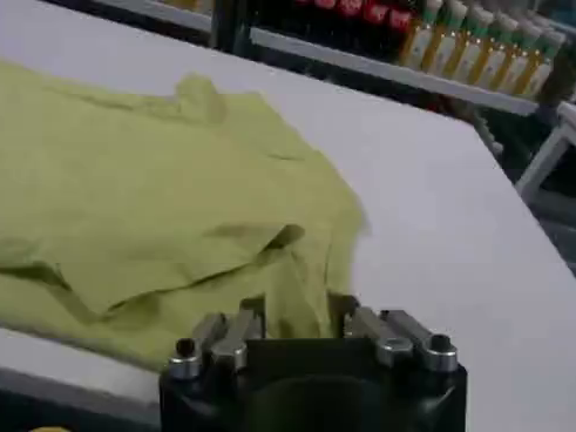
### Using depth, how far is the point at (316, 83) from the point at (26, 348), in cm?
57.1 cm

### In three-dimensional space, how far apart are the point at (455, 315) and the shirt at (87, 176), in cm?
31.9 cm

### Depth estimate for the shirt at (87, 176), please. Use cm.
31.9 cm

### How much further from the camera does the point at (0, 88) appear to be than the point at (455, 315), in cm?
9.0 cm

